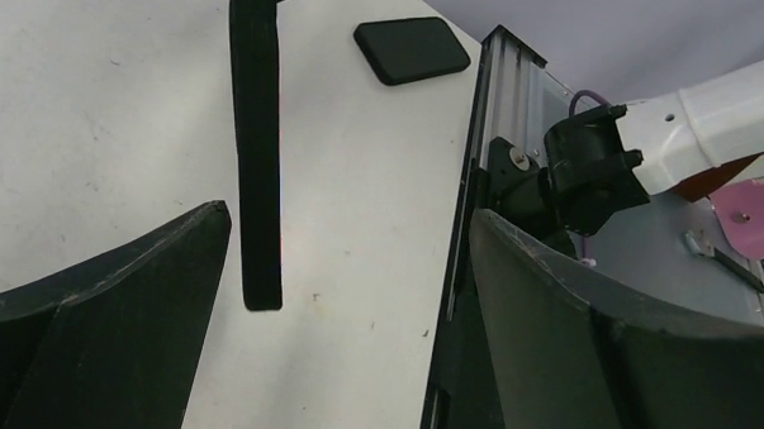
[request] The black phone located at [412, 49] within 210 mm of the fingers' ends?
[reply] no
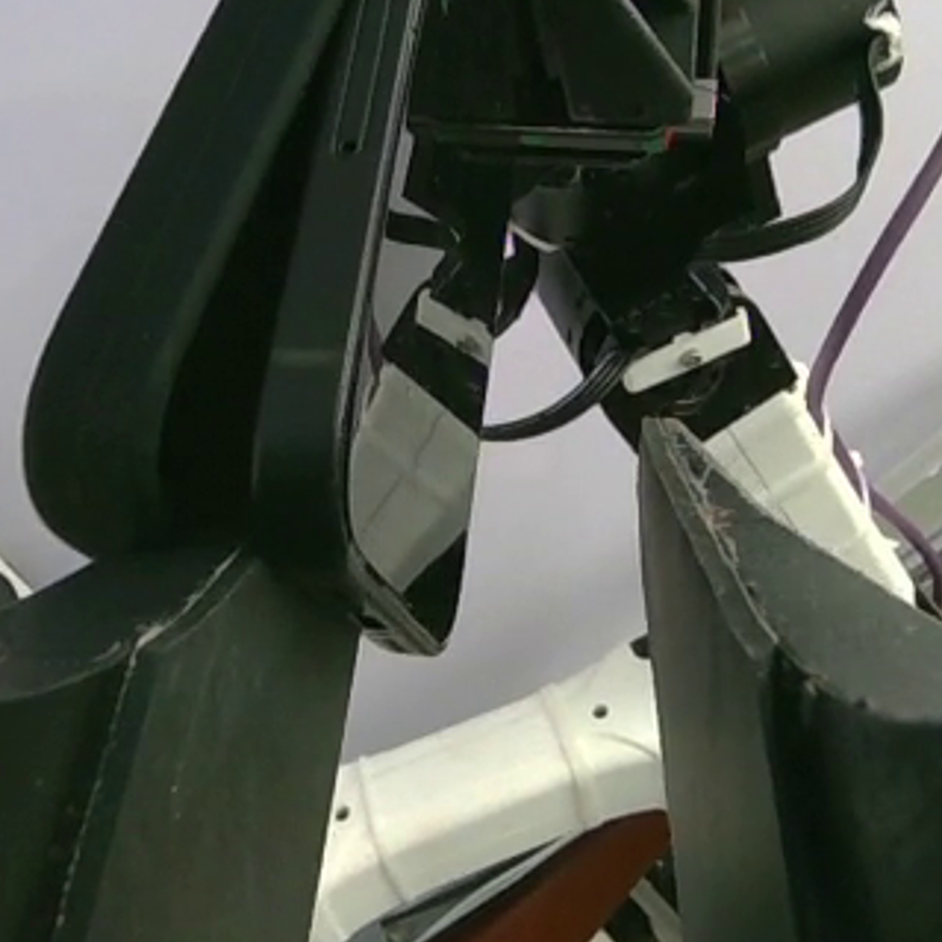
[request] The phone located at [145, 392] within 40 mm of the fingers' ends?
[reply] no
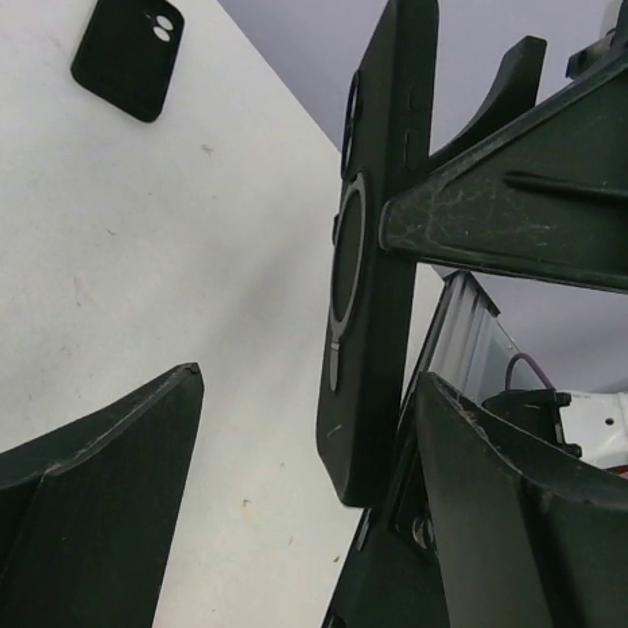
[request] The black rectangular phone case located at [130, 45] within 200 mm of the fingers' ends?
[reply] no
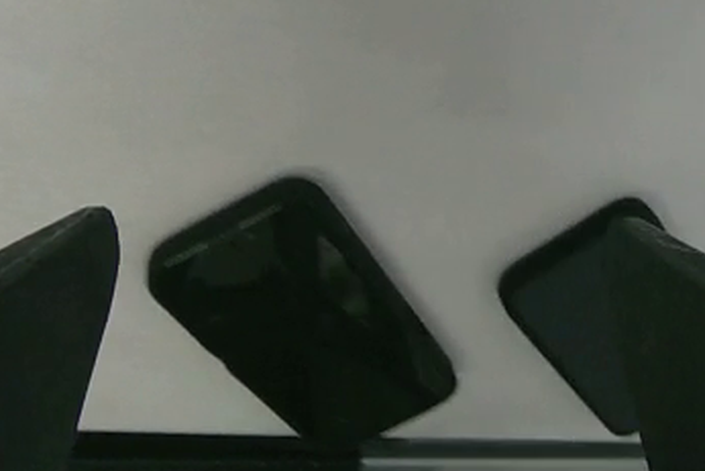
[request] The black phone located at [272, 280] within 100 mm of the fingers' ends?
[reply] no
